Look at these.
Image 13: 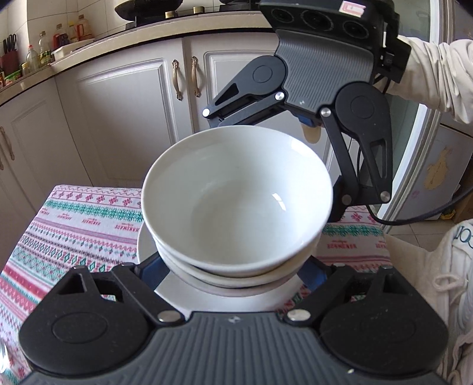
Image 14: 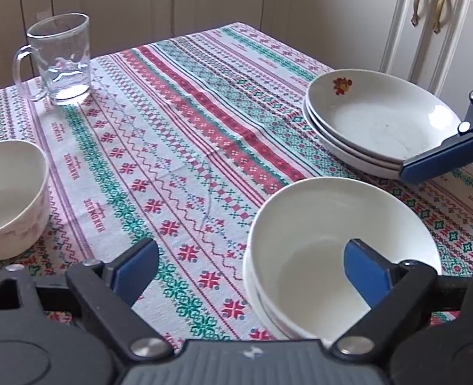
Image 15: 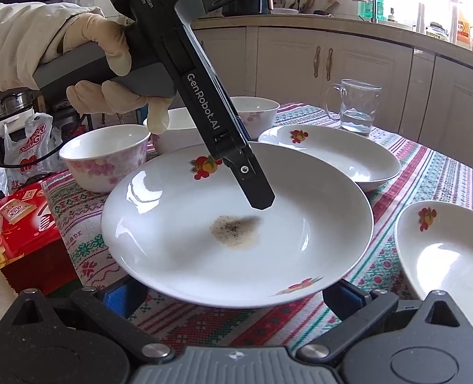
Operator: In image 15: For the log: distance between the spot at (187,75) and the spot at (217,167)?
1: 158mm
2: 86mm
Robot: 2: 86mm
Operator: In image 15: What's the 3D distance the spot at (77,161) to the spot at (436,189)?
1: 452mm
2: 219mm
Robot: 1: 452mm
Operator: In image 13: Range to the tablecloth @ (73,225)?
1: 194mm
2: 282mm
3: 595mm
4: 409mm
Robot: 2: 282mm
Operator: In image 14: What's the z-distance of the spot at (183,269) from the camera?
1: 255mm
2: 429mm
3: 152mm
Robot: 1: 255mm
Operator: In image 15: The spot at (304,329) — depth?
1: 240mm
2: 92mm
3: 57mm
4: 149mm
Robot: 4: 149mm
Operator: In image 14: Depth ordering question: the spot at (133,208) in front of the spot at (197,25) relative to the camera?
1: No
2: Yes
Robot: 2: Yes
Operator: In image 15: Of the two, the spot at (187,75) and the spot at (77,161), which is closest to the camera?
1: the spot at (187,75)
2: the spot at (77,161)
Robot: 1: the spot at (187,75)
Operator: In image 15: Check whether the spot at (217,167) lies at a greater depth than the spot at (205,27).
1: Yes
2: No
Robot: 2: No
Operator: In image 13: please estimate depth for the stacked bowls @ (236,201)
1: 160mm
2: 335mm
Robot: 1: 160mm
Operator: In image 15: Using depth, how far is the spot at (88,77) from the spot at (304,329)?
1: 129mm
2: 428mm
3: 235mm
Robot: 3: 235mm
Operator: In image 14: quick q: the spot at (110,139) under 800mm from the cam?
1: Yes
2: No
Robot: 1: Yes
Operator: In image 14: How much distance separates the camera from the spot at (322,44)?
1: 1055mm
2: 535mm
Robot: 1: 1055mm
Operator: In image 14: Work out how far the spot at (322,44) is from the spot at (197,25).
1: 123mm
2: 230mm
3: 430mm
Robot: 3: 430mm
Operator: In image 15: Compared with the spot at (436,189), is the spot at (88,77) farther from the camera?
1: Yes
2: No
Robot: 2: No
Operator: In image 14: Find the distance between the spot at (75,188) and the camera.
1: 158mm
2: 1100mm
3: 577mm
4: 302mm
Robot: 4: 302mm
